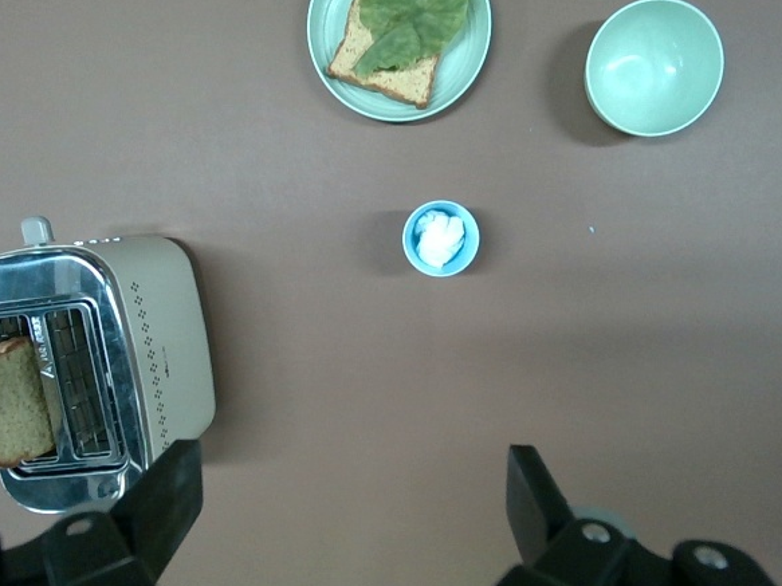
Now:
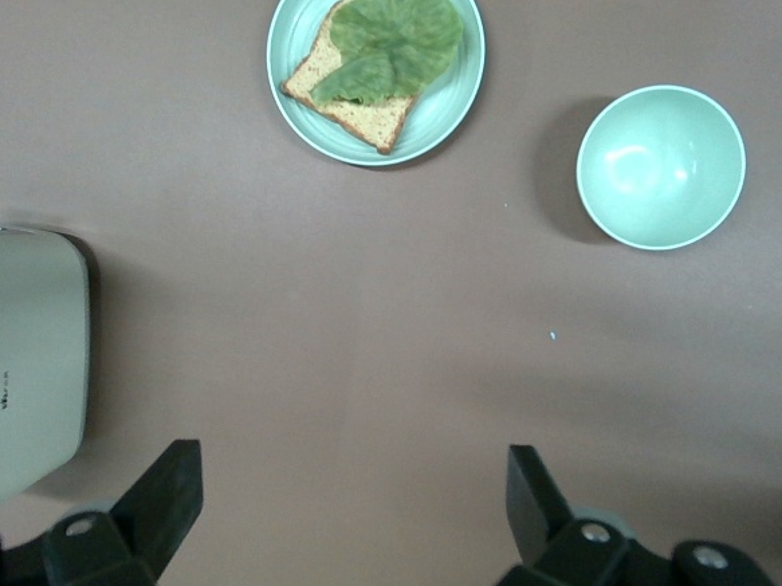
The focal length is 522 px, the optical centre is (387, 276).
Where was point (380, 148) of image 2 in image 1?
[419, 103]
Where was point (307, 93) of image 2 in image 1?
[350, 70]
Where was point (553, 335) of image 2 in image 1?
[592, 229]
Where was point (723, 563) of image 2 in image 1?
on the gripper
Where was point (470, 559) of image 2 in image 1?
[561, 433]
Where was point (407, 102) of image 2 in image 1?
[433, 61]
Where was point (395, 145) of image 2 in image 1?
[430, 99]
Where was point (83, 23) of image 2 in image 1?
[143, 54]
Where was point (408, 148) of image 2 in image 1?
[441, 99]
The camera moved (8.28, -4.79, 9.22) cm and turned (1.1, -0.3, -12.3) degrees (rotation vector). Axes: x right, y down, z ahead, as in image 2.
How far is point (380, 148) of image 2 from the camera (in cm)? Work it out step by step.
Match in image 1: (419, 103)
Lens distortion: small
Corrected for the turn = (419, 103) rotated by (-1.1, 0.3, 12.3) degrees = (456, 125)
Parallax in x = 456 - 380 = 76 px
Pixels from centre = 456 - 387 = 69 px
Depth = (focal length * move right - pixels from centre * move ahead) / parallax = (522 * 8.28 - 69 * 9.22) / 76 = (4322.16 - 636.18) / 76 = 3685.98 / 76 = 48.5 cm
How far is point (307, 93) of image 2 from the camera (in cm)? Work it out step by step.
Match in image 1: (350, 70)
Lens distortion: small
Corrected for the turn = (350, 70) rotated by (-1.1, 0.3, 12.3) degrees = (396, 79)
Parallax in x = 396 - 307 = 89 px
Pixels from centre = 396 - 387 = 9 px
Depth = (focal length * move right - pixels from centre * move ahead) / parallax = (522 * 8.28 - 9 * 9.22) / 89 = (4322.16 - 82.98) / 89 = 4239.18 / 89 = 47.6 cm
